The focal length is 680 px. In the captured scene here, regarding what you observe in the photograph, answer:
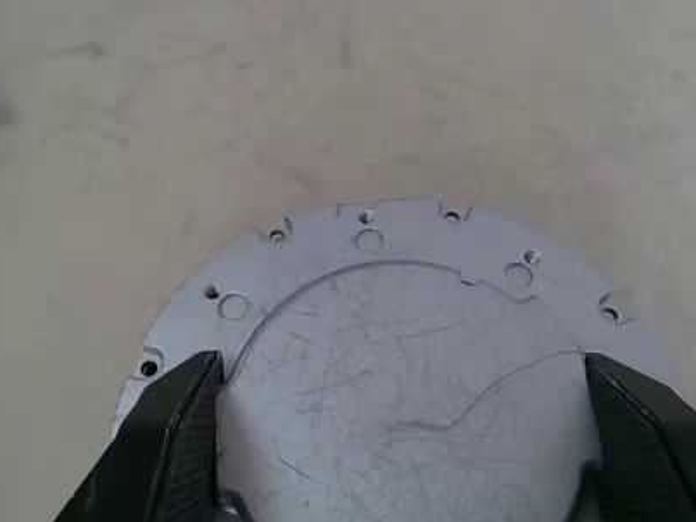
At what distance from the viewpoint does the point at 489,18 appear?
20.7cm

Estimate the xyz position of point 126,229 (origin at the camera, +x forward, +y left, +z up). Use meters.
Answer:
(0.173, 0.056, 0.008)

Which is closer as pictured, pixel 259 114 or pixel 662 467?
pixel 662 467

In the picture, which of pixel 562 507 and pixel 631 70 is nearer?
pixel 562 507

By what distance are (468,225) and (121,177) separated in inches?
4.06

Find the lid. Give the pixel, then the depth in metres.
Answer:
(398, 441), 0.096 metres

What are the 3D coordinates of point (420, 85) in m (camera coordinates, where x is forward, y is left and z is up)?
(0.194, -0.020, 0.049)

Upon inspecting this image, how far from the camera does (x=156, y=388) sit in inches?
3.57

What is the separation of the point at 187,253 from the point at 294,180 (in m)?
0.034

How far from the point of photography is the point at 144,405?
86mm

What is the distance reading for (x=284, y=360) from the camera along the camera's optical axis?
102 millimetres

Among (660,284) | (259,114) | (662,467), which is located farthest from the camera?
(259,114)

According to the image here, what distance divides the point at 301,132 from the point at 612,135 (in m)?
0.082

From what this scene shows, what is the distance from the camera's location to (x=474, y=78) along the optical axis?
19.4 cm

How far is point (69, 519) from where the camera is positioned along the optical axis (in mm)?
68

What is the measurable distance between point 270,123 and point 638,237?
0.325 feet

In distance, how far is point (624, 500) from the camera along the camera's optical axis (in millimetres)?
88

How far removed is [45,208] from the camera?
0.177m
